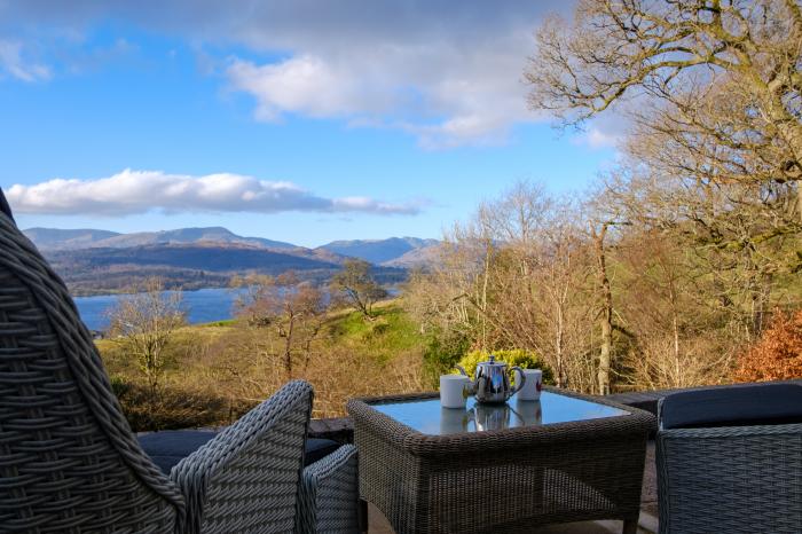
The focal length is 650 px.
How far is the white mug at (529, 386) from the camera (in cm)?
272.1
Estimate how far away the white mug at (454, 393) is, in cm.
257.8
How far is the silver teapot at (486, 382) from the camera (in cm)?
260.4
